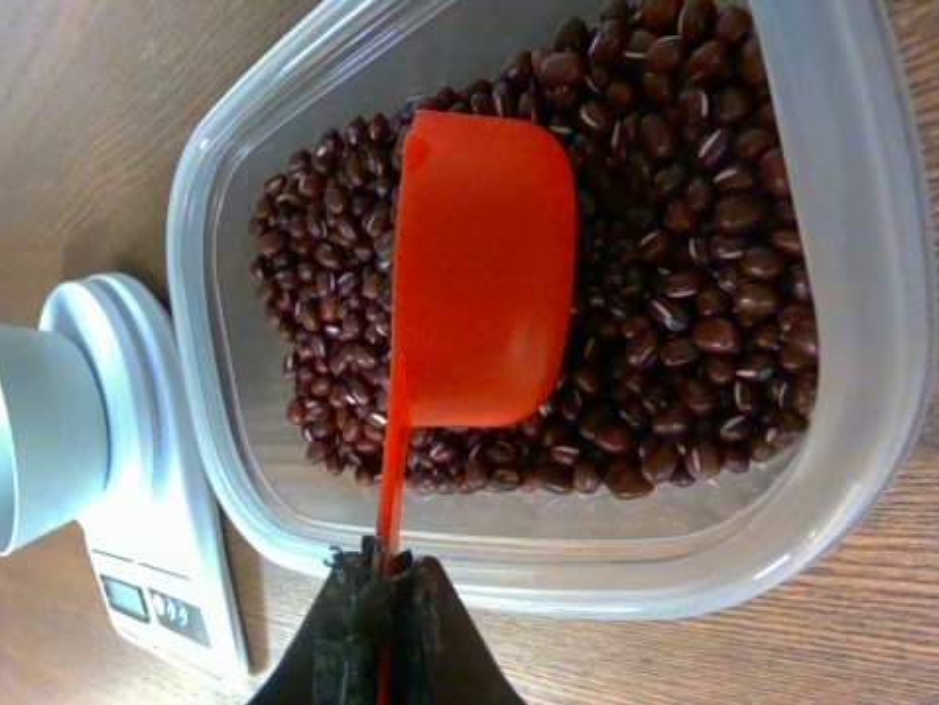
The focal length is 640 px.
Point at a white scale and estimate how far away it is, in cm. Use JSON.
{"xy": [150, 520], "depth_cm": 33.3}
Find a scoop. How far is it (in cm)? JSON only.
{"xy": [487, 203], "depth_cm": 10.5}
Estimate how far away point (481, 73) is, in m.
0.14
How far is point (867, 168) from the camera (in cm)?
6.9
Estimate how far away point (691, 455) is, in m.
0.12
